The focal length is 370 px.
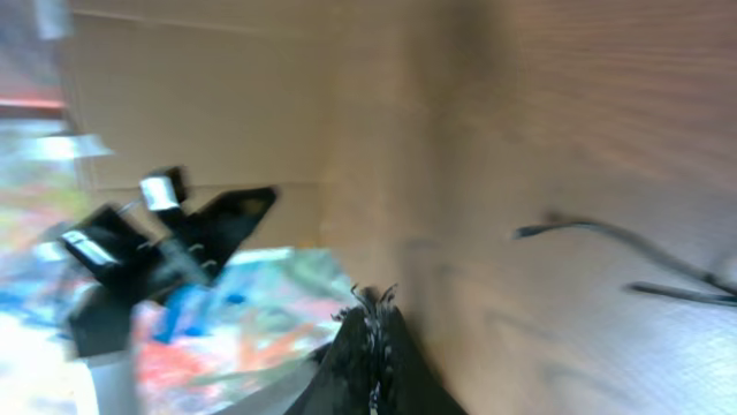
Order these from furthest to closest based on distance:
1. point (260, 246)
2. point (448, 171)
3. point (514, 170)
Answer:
point (260, 246), point (448, 171), point (514, 170)

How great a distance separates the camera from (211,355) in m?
1.158

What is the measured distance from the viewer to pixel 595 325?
13.04 inches

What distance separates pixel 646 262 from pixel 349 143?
2.254 feet

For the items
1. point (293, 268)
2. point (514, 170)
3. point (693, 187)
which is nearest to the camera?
point (693, 187)

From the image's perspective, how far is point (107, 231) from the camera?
419 mm

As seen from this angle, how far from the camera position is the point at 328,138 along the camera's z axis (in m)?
1.046

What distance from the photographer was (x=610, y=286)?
1.041ft

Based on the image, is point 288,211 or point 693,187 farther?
point 288,211

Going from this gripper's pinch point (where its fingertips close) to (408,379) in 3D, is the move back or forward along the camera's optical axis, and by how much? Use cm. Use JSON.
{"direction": "back", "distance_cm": 3.2}

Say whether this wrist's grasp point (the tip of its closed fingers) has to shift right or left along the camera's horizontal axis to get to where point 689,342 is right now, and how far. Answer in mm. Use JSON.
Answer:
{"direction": "right", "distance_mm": 233}

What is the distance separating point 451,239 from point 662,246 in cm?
27.2

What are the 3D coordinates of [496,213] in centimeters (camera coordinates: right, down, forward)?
(15.7, 1.0, 44.4)

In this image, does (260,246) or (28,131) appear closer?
(28,131)

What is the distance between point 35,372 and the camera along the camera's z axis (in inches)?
37.77

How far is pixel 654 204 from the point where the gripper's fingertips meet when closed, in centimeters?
29.3

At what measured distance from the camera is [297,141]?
101.8 centimetres

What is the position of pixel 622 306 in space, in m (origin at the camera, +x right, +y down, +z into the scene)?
(0.215, 0.084, 0.309)

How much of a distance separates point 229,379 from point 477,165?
1126 millimetres

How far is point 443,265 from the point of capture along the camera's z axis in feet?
1.815

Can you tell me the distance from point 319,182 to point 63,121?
611 mm

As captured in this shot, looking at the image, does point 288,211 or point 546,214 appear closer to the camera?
point 546,214

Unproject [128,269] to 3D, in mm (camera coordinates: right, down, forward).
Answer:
(-275, 74, 431)

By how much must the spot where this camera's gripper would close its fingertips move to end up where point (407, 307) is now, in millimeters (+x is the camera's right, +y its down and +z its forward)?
(75, 146, 571)

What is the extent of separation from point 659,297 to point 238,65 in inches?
36.00

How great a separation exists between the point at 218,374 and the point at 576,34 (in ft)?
4.204

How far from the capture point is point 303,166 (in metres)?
1.050
